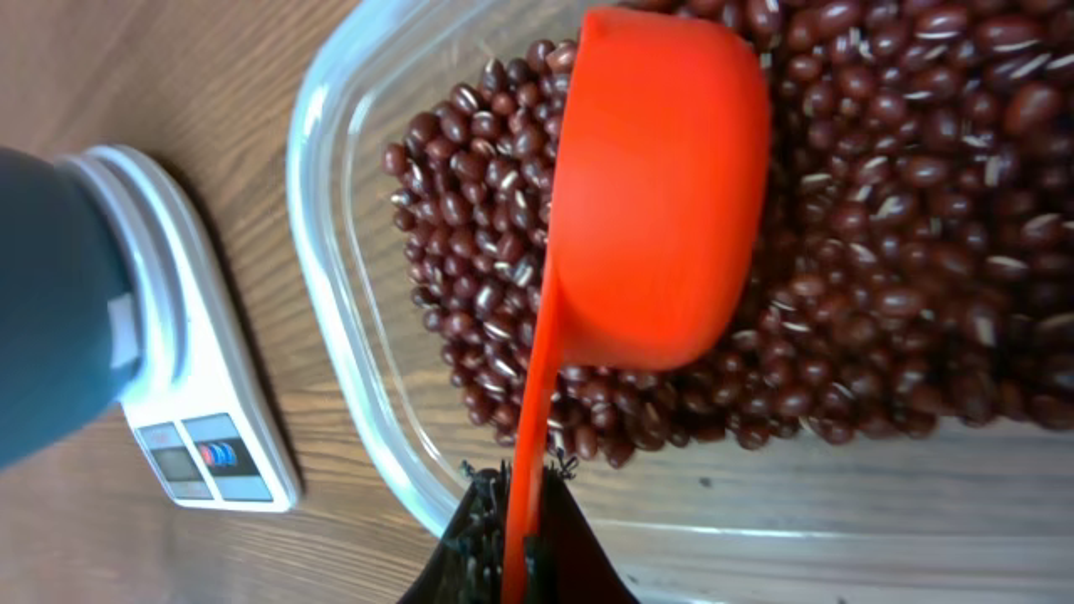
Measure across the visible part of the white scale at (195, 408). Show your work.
True size ~ 21.4 cm
Opposite edges: (99, 146), (235, 509)
Apparent size = sqrt((235 - 99)**2 + (509 - 146)**2) = 388 px
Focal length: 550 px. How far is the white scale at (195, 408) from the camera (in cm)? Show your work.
Distance from the camera = focal length * true size / apparent size = 550 * 21.4 / 388 = 30.3 cm
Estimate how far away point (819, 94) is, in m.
0.101
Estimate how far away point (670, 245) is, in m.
0.089
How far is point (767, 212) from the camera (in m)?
0.110
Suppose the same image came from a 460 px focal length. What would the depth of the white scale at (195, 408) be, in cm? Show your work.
Distance from the camera = focal length * true size / apparent size = 460 * 21.4 / 388 = 25.4 cm
